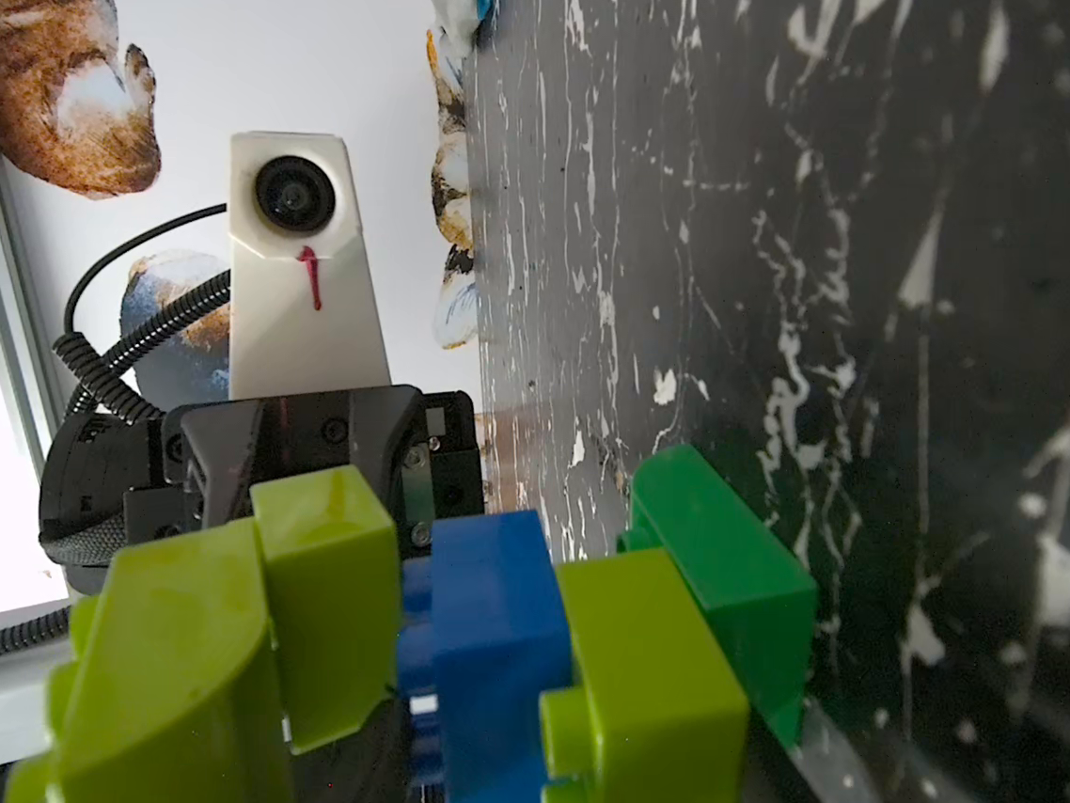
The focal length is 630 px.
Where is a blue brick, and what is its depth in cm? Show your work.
Position in the image: (481, 645)
Edge pixels: (401, 681), (571, 655)
Apparent size = √((571 - 401)² + (681 - 655)²) = 172 px
Actual size ≈ 2.2 cm
Distance from the camera = focal length · actual size / apparent size = 630 · 2.2 / 172 = 8.1 cm
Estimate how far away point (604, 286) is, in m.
0.18
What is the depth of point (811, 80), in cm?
8.2
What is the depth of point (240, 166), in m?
0.17
